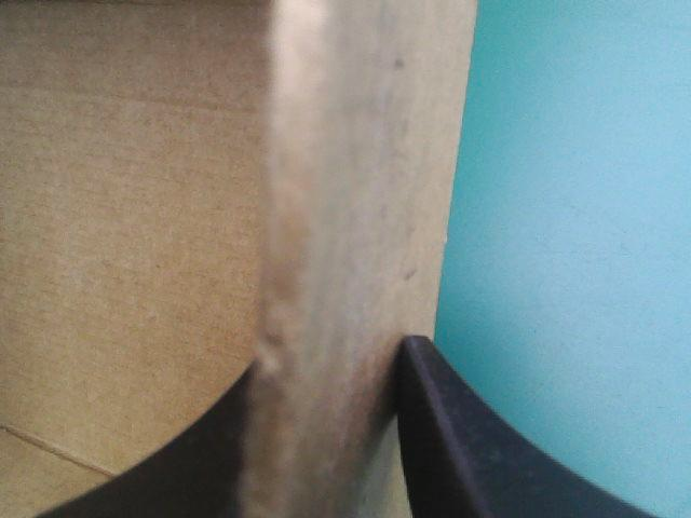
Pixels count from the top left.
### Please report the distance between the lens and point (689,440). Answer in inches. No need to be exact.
around 11 inches

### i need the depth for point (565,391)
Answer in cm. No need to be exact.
around 30 centimeters

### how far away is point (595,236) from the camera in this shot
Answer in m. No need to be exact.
around 0.32 meters

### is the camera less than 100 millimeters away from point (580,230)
nope

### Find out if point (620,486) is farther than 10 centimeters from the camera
yep

